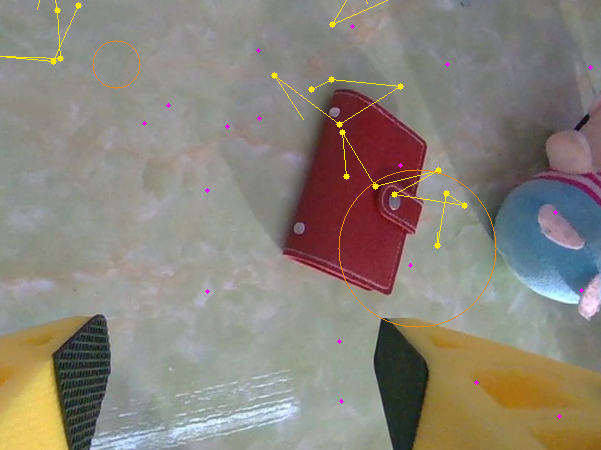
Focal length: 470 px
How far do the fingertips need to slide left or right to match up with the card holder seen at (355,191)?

Right by 6.5 cm

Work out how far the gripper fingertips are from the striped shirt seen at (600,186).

31.5 cm

